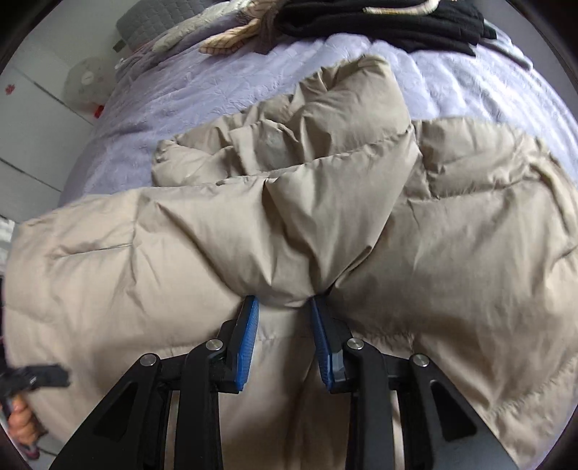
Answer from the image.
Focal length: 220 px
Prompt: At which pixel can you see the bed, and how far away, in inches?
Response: (216, 94), 12.2 in

